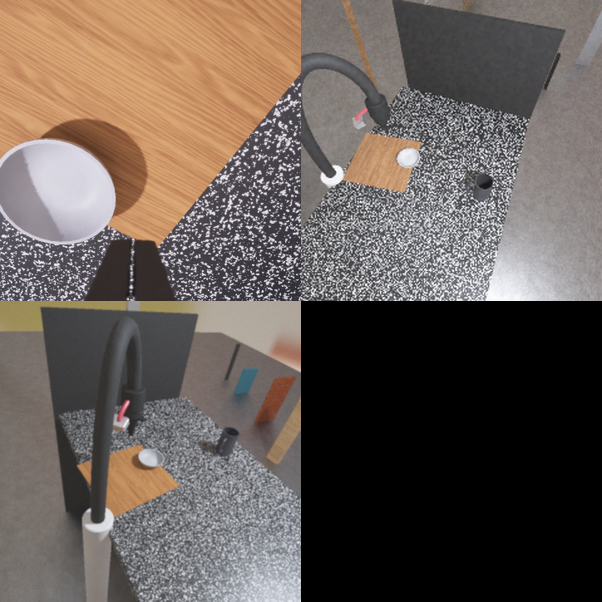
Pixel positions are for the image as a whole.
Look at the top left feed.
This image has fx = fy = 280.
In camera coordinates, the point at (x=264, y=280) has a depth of 0.31 meters.
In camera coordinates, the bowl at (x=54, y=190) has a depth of 0.26 meters.
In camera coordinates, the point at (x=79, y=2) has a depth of 0.19 meters.
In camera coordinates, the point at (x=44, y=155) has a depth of 0.24 meters.
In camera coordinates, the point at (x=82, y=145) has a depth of 0.24 meters.
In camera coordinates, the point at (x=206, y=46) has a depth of 0.21 meters.
